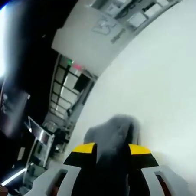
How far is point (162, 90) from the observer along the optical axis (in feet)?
0.43

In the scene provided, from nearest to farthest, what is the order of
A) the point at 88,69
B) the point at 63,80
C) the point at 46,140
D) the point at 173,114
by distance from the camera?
the point at 173,114
the point at 46,140
the point at 88,69
the point at 63,80

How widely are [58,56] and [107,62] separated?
2074mm

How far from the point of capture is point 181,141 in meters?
0.06

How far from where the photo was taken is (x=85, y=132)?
40.2 centimetres

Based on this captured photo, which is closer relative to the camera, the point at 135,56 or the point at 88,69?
the point at 135,56

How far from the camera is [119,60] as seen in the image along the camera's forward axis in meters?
0.65

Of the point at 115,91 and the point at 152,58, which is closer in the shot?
the point at 152,58

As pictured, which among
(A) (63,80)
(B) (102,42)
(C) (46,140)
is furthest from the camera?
(A) (63,80)

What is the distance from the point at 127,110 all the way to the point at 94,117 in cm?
21.8

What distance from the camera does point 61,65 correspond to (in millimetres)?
3620

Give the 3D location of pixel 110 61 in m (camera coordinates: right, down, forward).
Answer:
(0.335, -1.113, 2.582)

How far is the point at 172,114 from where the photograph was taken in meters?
0.09

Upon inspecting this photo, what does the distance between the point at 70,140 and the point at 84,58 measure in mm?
2564

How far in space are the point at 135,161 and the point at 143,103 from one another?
0.12 meters

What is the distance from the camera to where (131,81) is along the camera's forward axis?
265 mm

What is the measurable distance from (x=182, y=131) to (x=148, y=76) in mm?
160

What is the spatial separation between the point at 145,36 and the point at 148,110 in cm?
52.5

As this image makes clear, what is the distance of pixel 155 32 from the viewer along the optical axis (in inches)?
12.20

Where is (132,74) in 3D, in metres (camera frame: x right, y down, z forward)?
(0.115, -0.081, 0.293)

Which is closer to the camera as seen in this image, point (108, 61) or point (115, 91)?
point (115, 91)

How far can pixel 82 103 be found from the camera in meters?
2.30

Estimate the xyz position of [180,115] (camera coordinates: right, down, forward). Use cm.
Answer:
(10.1, 2.1, 7.9)
